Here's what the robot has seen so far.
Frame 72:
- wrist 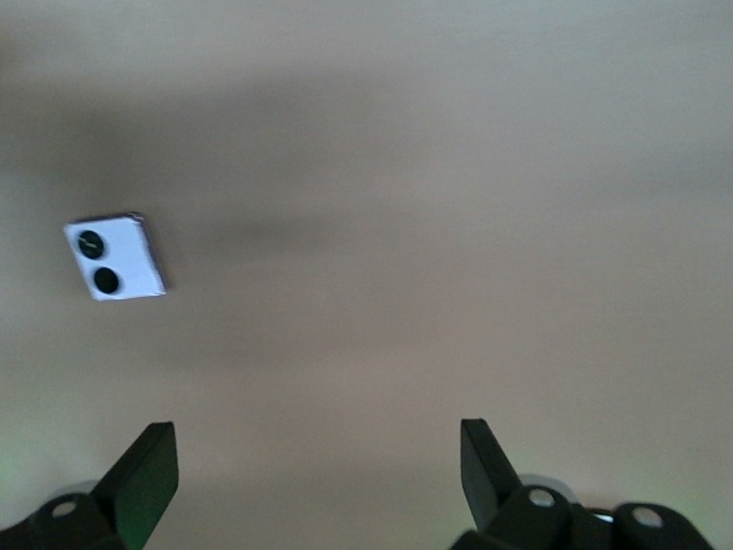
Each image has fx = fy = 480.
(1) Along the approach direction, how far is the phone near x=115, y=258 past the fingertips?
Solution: That'd be 12.2 in.
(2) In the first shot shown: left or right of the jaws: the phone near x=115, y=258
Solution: Left, no doubt.
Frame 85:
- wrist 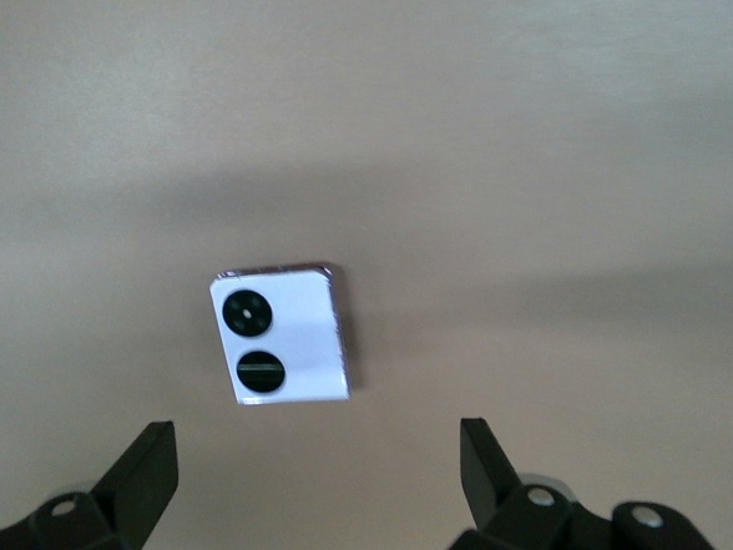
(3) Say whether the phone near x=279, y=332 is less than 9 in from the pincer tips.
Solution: yes
